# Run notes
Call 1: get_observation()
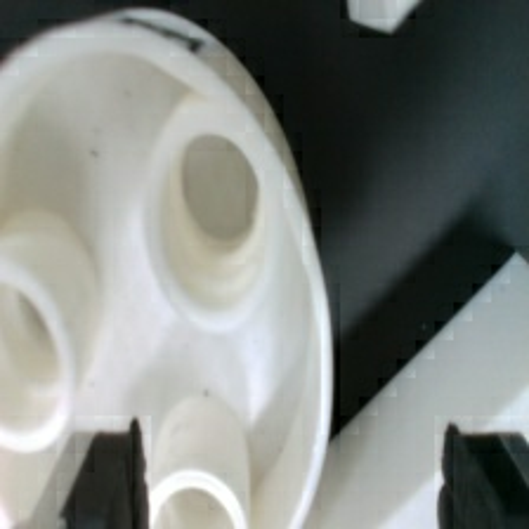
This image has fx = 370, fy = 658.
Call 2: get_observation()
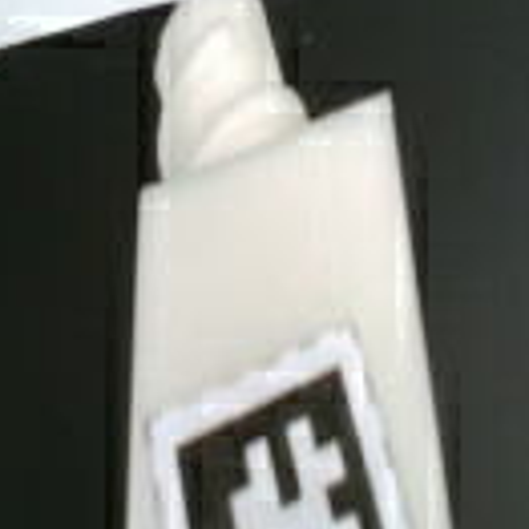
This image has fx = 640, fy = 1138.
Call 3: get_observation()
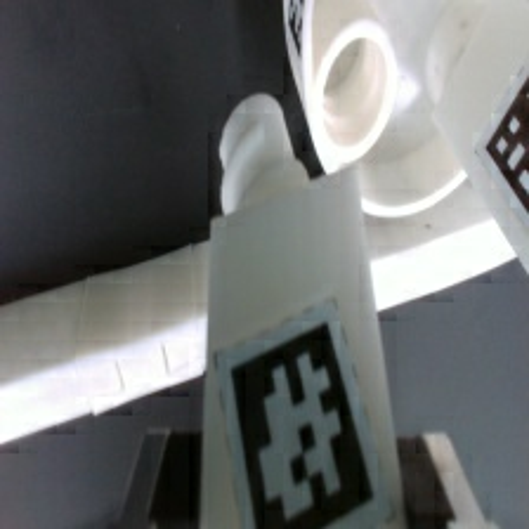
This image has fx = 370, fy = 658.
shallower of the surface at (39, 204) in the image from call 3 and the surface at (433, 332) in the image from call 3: the surface at (39, 204) in the image from call 3
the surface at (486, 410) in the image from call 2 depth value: 18cm
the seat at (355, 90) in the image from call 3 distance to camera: 16cm
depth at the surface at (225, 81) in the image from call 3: 16cm
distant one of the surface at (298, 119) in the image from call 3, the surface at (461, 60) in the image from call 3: the surface at (298, 119) in the image from call 3
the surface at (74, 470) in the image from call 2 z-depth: 17cm
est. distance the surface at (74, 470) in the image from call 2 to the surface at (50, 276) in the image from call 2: 4cm
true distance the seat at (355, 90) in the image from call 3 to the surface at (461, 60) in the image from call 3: 4cm
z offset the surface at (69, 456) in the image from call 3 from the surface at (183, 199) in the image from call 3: 5cm
